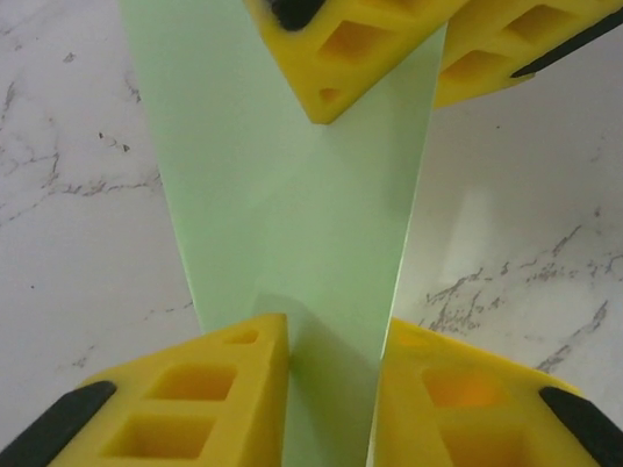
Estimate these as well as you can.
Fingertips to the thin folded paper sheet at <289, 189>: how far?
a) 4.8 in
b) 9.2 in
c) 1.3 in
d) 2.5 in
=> c) 1.3 in
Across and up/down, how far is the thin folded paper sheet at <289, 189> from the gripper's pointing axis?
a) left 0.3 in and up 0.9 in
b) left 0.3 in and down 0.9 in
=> a) left 0.3 in and up 0.9 in
